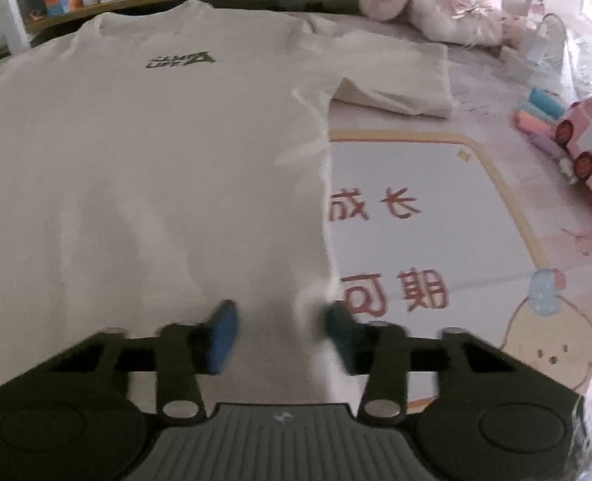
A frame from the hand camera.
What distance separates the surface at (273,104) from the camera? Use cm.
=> About 27.4 cm
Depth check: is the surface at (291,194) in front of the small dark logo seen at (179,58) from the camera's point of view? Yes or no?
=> Yes
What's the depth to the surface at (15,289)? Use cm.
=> About 16.3 cm
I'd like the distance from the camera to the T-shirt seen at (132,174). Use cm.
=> About 22.2 cm
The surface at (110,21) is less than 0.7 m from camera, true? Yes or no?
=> Yes
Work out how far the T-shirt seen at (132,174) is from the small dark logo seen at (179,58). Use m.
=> About 0.187 m
